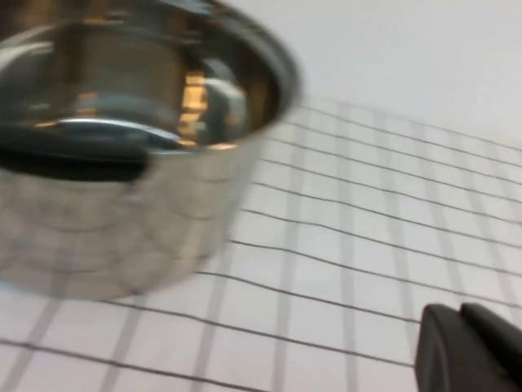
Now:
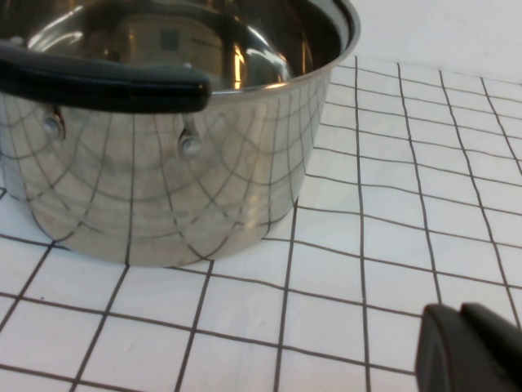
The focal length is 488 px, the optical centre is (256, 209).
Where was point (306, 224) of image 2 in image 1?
[234, 258]
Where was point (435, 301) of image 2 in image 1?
[347, 339]
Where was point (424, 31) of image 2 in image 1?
[362, 75]
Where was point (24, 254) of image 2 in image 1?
out of view
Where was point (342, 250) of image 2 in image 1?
[268, 286]
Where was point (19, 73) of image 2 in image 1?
out of view
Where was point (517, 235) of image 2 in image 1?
[425, 277]
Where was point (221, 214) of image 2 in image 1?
[155, 254]
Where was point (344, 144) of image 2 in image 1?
[280, 181]
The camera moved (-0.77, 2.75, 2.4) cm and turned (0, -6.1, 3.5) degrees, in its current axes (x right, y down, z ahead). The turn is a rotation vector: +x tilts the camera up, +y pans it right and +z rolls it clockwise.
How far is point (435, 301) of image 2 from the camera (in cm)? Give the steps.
Match in image 1: (347, 339)
Lens distortion: small
Without the rotation = (347, 339) rotated by (0, 6.1, -3.5) degrees = (410, 335)
Disparity in y = 335 - 301 = 34 px
Pixels from centre = 335 - 209 = 126 px
Depth = (focal length · move down - pixels from centre · move ahead) / disparity = (488 · 2.75 - 126 · 2.4) / 34 = (1342 - 302.4) / 34 = 1039.6 / 34 = 30.6 cm
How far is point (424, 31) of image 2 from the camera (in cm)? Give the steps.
Match in image 1: (362, 75)
Lens distortion: small
Without the rotation = (362, 75) rotated by (0, 6.1, -3.5) degrees = (409, 63)
Disparity in y = 63 - 31 = 32 px
Pixels from centre = 63 - 209 = -146 px
Depth = (focal length · move down - pixels from centre · move ahead) / disparity = (488 · 2.75 - (-146) · 2.4) / 32 = (1342 - (-350.4)) / 32 = 1692.4 / 32 = 52.9 cm
